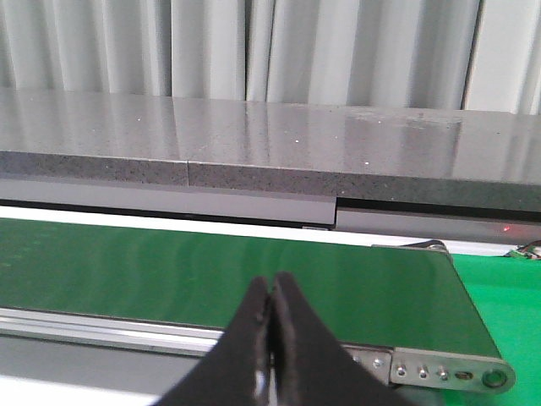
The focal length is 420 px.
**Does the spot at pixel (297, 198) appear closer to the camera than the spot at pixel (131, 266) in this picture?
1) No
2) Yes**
1

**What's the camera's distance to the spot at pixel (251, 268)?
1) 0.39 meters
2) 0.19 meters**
1

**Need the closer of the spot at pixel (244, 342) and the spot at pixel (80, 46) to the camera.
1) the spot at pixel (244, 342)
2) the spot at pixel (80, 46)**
1

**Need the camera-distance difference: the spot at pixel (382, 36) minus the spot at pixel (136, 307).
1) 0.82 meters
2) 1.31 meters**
1

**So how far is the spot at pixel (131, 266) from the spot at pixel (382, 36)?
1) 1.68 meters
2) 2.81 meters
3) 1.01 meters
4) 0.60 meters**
3

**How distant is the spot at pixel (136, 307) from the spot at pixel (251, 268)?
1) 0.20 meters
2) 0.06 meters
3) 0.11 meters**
3

